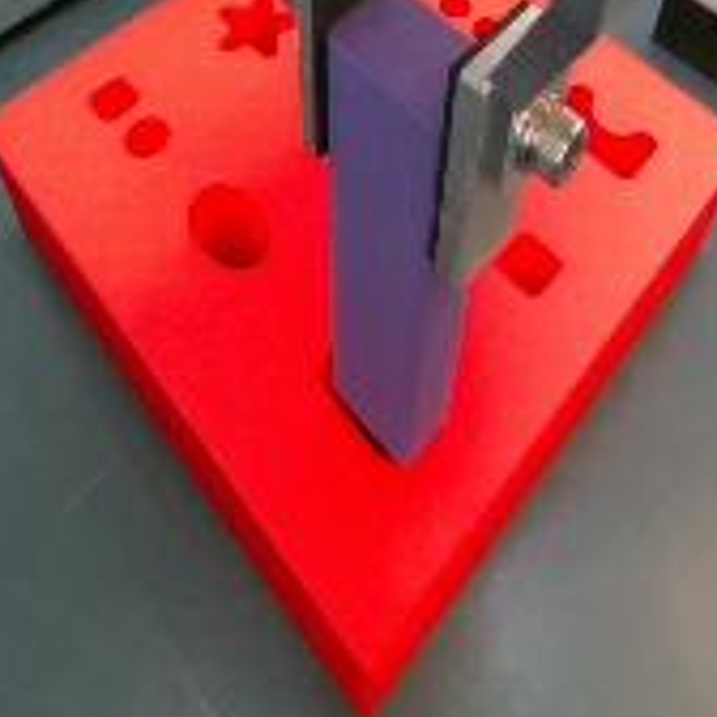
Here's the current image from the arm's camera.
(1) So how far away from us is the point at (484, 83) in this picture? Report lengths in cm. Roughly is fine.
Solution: From where the picture was taken, the point at (484, 83) is about 11 cm away.
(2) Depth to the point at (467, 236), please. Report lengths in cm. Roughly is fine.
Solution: From where the picture was taken, the point at (467, 236) is about 13 cm away.
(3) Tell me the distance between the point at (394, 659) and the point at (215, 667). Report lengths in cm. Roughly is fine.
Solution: The point at (394, 659) and the point at (215, 667) are 6 cm apart.
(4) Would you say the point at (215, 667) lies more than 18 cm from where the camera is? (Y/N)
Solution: Y
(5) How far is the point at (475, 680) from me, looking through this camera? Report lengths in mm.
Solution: From where the picture was taken, the point at (475, 680) is about 229 mm away.
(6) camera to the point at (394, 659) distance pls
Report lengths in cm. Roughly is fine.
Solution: From where the picture was taken, the point at (394, 659) is about 21 cm away.
